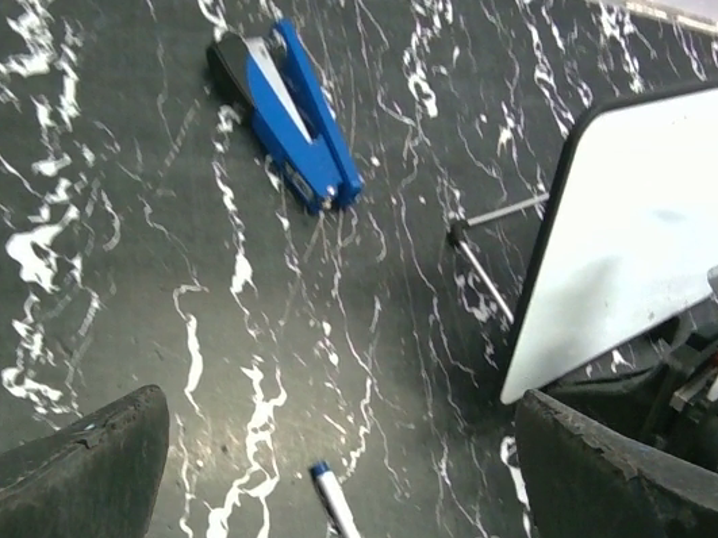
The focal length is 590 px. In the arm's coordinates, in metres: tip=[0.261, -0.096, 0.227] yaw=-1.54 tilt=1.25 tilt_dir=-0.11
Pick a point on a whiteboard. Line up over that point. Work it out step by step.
Whiteboard: pixel (676, 154)
Going straight down, the gripper lands at: (195, 478)
Error right in the picture ≈ 0.236 m
Error up in the picture ≈ 0.179 m
Picture right, in the arm's axes = (cos(yaw), sin(yaw)) = (cos(-1.54), sin(-1.54)) = (0.031, -1.000)
Picture up, in the arm's axes = (-sin(yaw), cos(yaw)) = (1.000, 0.031)
Move = error right × picture right + error up × picture up = 0.236 × (0.031, -1.000) + 0.179 × (1.000, 0.031) = (0.186, -0.230) m
Goal = tip + move = (0.261, -0.096) + (0.186, -0.230) = (0.447, -0.326) m
Length of the move = √(0.186² + (-0.230)²) = 0.296 m
Lined up before the move (within 0.02 m)? 0.296 ≥ 0.02, so no
